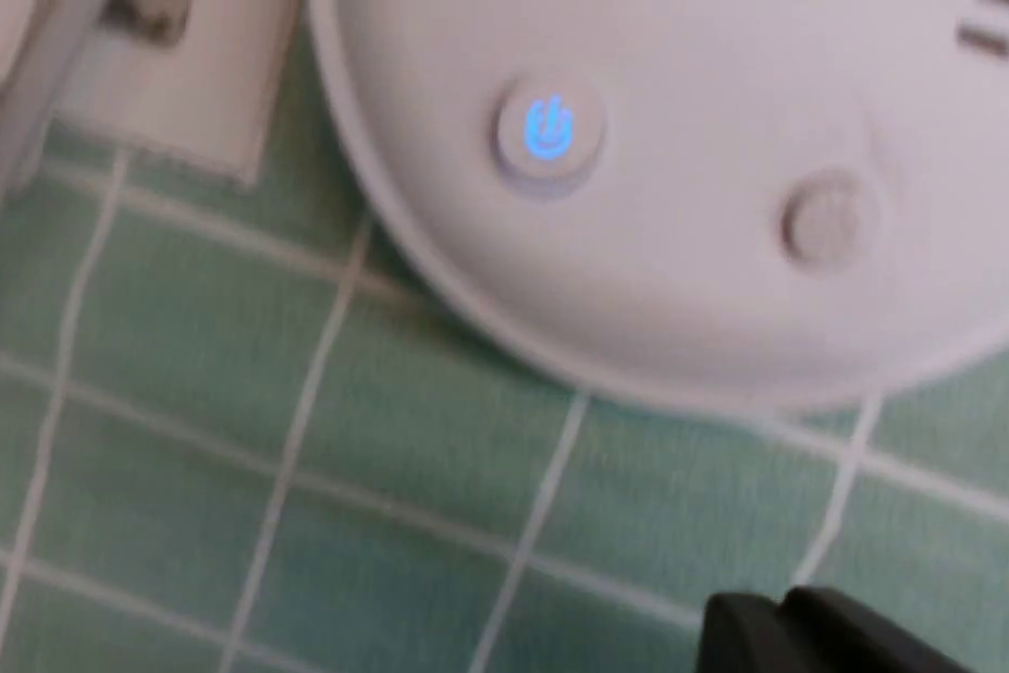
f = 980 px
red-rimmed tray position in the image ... not in view
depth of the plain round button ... 14.2 centimeters
